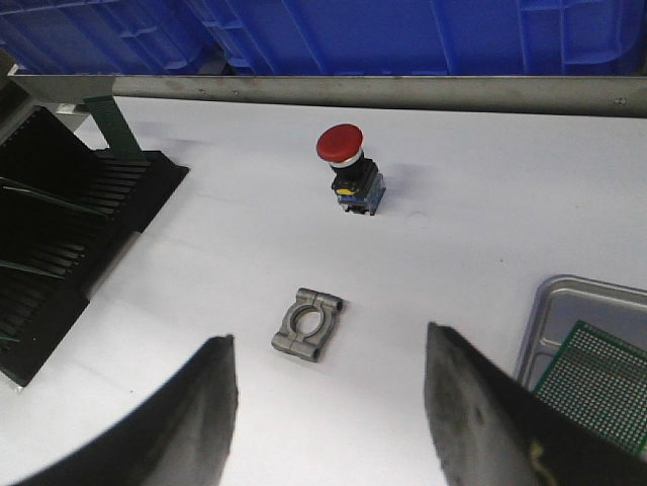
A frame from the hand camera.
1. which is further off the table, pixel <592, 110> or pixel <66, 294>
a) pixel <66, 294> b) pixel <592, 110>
a
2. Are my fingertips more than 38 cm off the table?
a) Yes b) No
b
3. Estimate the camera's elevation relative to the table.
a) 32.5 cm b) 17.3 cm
a
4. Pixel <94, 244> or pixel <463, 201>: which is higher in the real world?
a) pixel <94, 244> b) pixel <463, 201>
a
